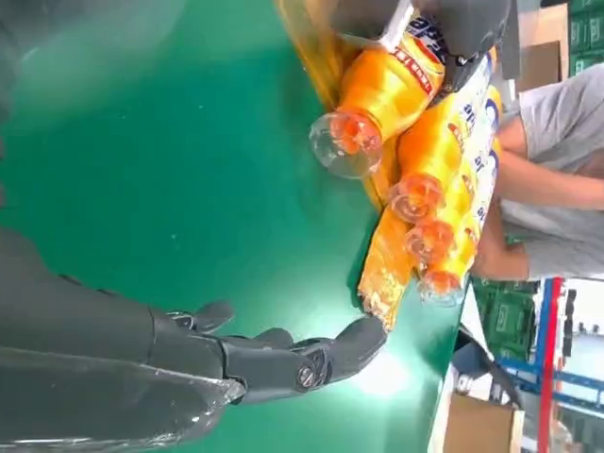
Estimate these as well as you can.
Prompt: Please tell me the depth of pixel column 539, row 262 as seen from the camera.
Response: 81.7 cm.

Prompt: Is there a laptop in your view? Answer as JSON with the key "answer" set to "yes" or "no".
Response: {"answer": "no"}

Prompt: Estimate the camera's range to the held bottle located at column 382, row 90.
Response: 36.9 cm.

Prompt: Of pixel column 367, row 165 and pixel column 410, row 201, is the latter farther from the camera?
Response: Yes.

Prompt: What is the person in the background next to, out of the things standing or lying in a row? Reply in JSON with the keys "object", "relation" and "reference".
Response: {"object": "person", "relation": "next to", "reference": "row of bottles"}

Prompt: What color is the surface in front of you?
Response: Green

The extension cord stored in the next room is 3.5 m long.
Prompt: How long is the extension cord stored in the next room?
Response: 3.5 m

